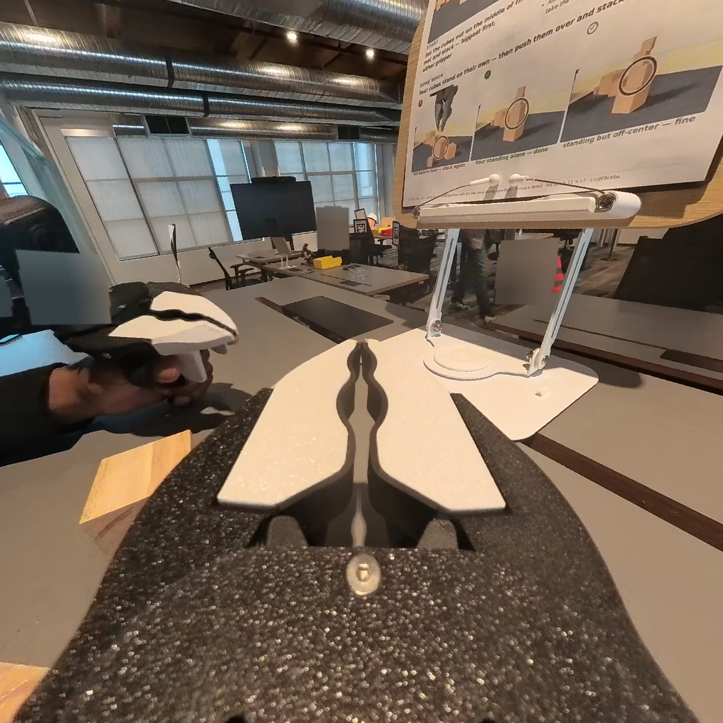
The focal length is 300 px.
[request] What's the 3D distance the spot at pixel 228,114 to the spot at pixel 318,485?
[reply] 244.5 inches.
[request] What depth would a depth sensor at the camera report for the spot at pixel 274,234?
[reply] 148.2 inches.
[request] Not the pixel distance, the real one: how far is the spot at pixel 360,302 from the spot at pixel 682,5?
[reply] 18.8 inches.
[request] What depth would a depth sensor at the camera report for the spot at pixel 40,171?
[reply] 164.7 inches.
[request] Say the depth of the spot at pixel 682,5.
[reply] 7.4 inches.
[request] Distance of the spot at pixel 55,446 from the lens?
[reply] 11.3 inches.
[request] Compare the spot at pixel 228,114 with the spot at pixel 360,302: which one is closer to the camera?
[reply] The spot at pixel 360,302.
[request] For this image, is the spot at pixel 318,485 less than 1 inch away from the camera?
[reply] No.
